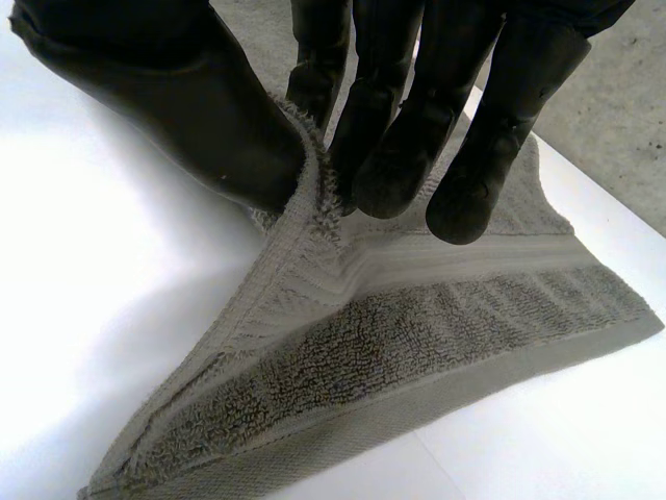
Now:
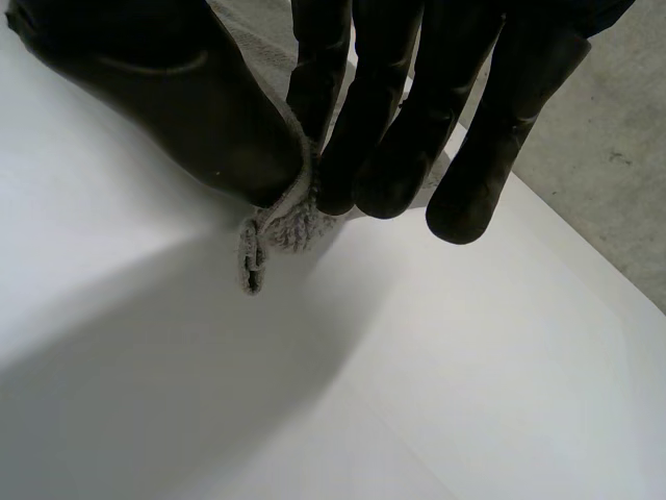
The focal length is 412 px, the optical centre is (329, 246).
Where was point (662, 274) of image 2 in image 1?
out of view
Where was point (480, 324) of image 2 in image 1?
out of view
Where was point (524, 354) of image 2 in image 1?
out of view
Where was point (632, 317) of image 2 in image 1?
out of view
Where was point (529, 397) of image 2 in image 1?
out of view
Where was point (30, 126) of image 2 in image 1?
[212, 258]
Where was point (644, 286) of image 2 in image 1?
out of view
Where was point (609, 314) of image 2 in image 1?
out of view
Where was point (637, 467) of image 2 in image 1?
out of view
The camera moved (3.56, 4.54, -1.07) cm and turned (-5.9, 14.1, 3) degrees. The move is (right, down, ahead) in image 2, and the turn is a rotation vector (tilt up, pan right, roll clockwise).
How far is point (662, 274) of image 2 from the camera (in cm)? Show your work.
In image 1: out of view, so can't triangulate
Estimated depth: about 57.7 cm
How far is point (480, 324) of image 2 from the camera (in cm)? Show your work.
In image 1: out of view, so can't triangulate
Estimated depth: about 30.6 cm
